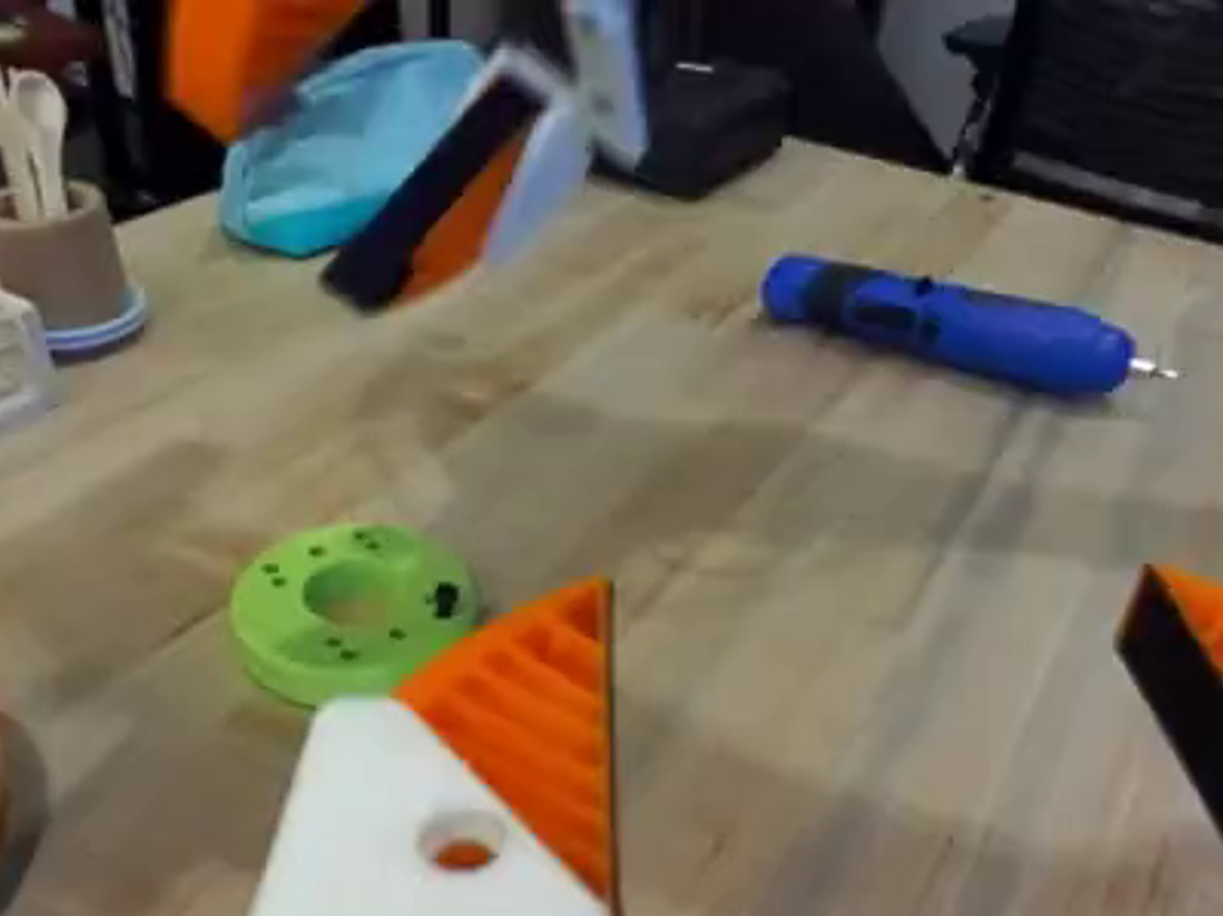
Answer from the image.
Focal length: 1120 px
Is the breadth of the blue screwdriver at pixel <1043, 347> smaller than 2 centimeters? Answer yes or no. No.
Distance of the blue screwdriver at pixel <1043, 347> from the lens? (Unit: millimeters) Approx. 593 millimeters.
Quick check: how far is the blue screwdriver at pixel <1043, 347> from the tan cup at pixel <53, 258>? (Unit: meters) Approx. 0.501 meters.
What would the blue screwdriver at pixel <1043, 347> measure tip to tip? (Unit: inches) Approx. 9.3 inches.
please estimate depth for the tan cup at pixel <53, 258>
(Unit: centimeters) Approx. 53.3 centimeters.
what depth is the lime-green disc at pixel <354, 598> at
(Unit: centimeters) Approx. 42.6 centimeters.
